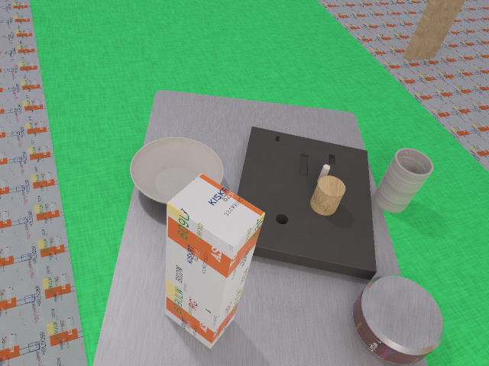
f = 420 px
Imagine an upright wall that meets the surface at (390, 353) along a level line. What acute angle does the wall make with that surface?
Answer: 0°
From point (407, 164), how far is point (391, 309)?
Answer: 20.8 centimeters
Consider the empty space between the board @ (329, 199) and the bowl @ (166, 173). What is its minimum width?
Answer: 2.4 centimeters
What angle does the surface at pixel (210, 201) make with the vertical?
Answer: 90°
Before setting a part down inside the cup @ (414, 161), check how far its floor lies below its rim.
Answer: 7.1 centimeters
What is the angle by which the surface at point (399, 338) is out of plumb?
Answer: 90°
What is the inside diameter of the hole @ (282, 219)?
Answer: 1.5 centimeters
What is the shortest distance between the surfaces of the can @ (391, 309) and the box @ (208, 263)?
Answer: 12.5 centimeters
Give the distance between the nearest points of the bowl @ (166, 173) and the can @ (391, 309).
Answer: 19.7 centimeters
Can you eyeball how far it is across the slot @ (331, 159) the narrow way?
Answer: 0.9 centimeters
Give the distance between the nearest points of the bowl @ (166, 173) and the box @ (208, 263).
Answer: 8.9 centimeters
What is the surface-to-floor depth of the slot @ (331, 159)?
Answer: 0.6 centimeters
